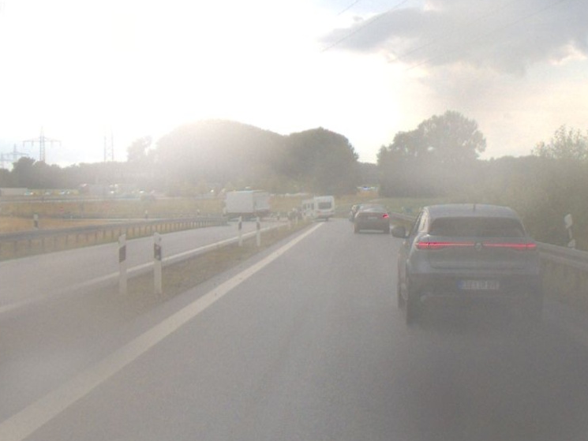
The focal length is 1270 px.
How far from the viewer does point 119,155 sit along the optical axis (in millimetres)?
22657

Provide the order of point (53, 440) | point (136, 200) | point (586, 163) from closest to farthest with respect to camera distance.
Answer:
point (53, 440) < point (136, 200) < point (586, 163)

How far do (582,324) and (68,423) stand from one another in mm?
8938

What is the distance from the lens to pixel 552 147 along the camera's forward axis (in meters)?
38.8

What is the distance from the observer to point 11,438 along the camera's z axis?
845cm

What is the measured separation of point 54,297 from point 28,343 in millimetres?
7513

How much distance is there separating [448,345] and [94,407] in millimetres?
6156

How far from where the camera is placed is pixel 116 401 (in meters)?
10.2

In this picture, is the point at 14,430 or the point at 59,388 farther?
the point at 59,388

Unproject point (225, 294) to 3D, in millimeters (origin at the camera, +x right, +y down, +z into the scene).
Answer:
(-1130, 1176, 21435)

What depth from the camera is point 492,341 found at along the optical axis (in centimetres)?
1497

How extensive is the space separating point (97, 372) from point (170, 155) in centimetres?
1165

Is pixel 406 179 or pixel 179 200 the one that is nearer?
pixel 406 179

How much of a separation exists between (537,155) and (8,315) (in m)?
23.4

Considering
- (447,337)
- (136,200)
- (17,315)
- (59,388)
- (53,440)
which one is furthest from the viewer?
(136,200)

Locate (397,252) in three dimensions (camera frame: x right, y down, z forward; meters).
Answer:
(1.24, 0.36, 15.24)

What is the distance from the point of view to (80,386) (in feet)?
35.4

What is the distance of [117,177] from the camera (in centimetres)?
2307

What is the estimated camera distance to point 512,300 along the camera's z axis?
15.1 m

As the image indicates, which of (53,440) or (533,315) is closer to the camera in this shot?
(53,440)

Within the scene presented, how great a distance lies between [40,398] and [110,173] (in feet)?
42.0

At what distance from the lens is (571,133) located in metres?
38.5

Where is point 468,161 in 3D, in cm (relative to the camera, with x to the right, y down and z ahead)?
(206, -66, 1492)
